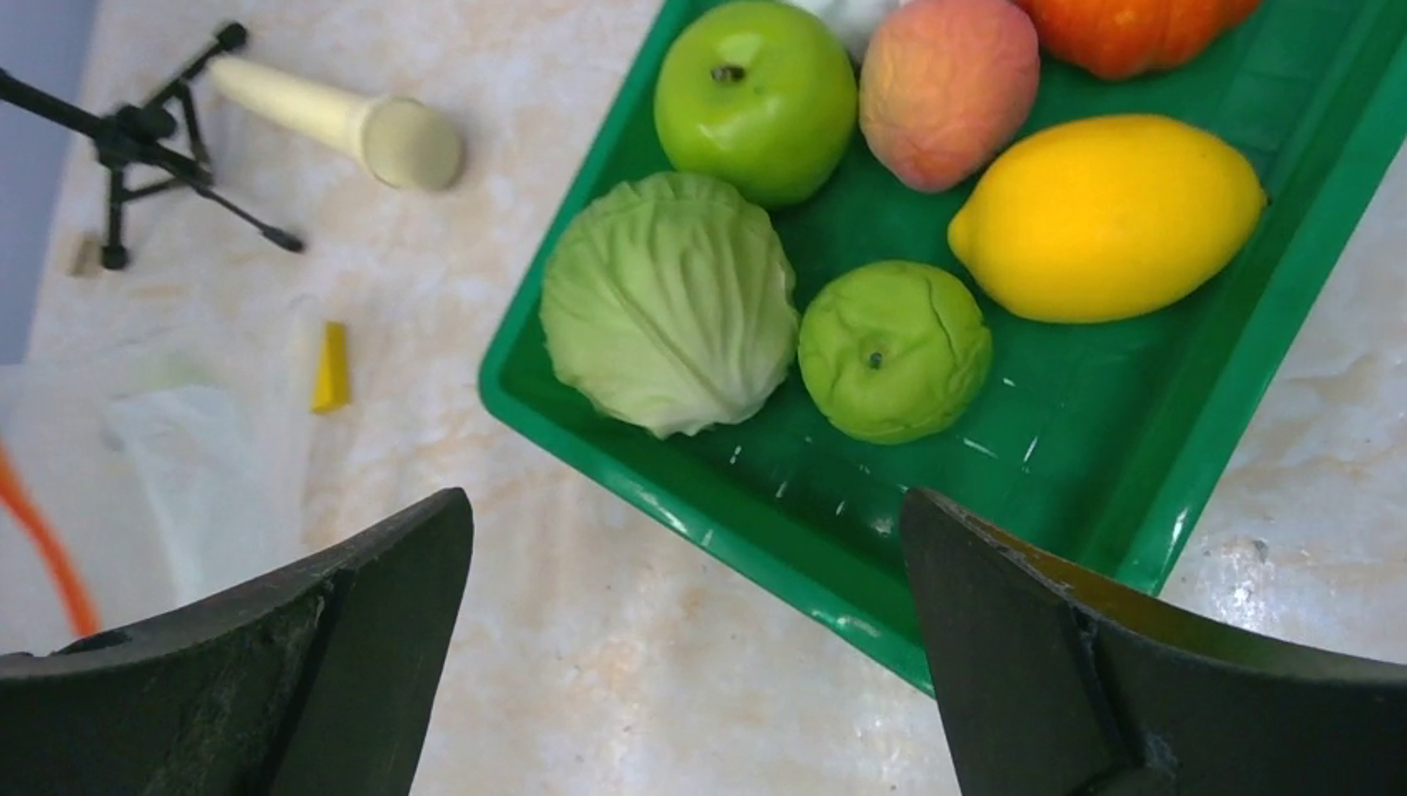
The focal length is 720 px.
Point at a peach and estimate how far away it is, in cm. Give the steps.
Location: (949, 73)
Endpoints: (860, 96), (1034, 96)
Size in the image = 1034 - 860 = 174 px
Physical size ≈ 6.0 cm
Distance = focal length × physical size / size in the image = 720 × 6.0 / 174 = 24.8 cm
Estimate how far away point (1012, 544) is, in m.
0.108
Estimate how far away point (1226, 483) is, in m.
0.242
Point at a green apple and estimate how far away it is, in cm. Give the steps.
Location: (754, 90)
Endpoints: (664, 58), (851, 136)
Size in the image = √((851 - 664)² + (136 - 58)²) = 203 px
Physical size ≈ 7.7 cm
Distance = focal length × physical size / size in the image = 720 × 7.7 / 203 = 27.3 cm
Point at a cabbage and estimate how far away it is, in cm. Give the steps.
Location: (671, 319)
Endpoints: (635, 183), (702, 428)
Size in the image = √((702 - 635)² + (428 - 183)²) = 254 px
Physical size ≈ 8.9 cm
Distance = focal length × physical size / size in the image = 720 × 8.9 / 254 = 25.2 cm
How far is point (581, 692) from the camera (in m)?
0.324
